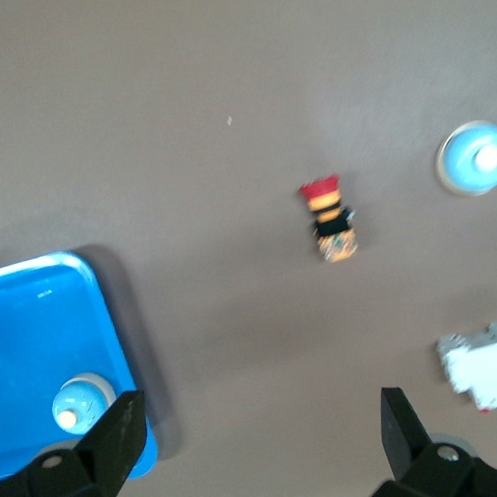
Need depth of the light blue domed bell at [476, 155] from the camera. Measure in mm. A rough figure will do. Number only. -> 341
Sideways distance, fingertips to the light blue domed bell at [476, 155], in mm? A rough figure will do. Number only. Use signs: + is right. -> 173
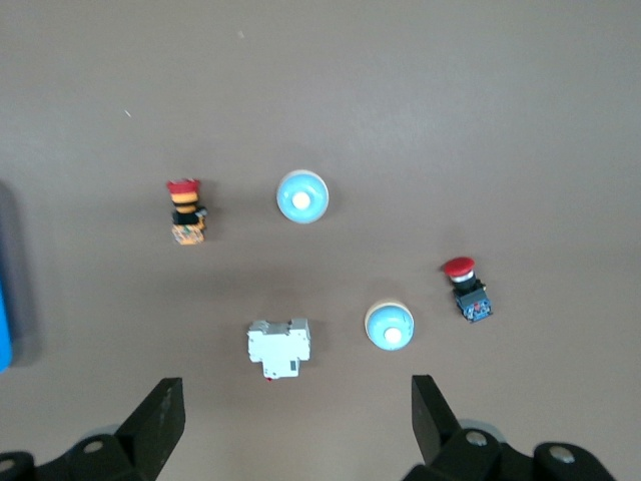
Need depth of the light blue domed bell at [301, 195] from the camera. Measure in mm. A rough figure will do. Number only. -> 448
